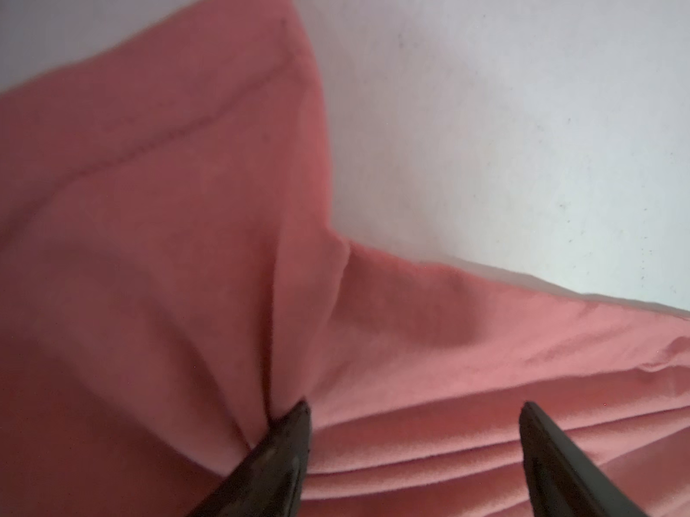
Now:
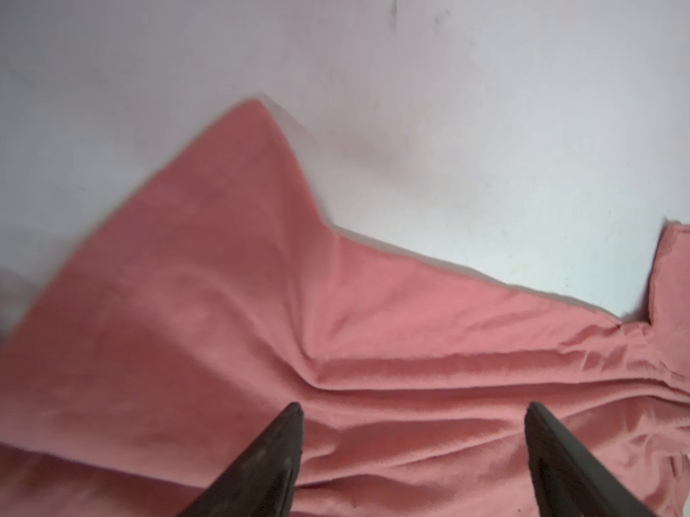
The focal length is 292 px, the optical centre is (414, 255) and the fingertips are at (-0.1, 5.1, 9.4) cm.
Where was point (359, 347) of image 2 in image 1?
[367, 405]
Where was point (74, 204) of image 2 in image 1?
out of view
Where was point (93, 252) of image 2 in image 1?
out of view
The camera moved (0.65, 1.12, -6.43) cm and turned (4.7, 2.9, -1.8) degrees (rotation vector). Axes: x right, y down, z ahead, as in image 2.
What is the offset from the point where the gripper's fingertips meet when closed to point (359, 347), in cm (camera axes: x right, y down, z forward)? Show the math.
Match in image 1: (367, 405)
Lens distortion: small
Without the rotation = (367, 405) rotated by (-4.7, -2.9, 1.8) degrees = (344, 437)
Shift in y = 437 − 347 = 90 px
Pixels from centre = 437 − 255 = 182 px
Depth = (focal length × move down − pixels from centre × move ahead) / shift = (292 × 1.12 − 182 × (-6.43)) / 90 = (327.04 − (-1170.26)) / 90 = 1497.3 / 90 = 16.6 cm
Right of the camera ≈ -3.1 cm
Down from the camera ≈ 4.9 cm
Offset = (right, down, depth) − fingertips = (-3.1, 4.9, 16.6) − (-0.1, 5.1, 9.4) = (-3.0, -0.2, 7.2) cm
Between the fingers? no
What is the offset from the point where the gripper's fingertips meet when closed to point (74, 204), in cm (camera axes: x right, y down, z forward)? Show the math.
Match in image 1: out of view, so can't triangulate
Depth by eye ≈ 10.8 cm
Right of the camera = (x − centre x) × depth / focal length = (74 − 414) × 10.8 / 292 = -12.6 cm
Down from the camera = (y − centre y) × depth / focal length = (204 − 255) × 10.8 / 292 = -1.9 cm
Offset = (right, down, depth) − fingertips = (-12.6, -1.9, 10.8) − (-0.1, 5.1, 9.4) = (-12.5, -7.0, 1.4) cm
Between the fingers? no
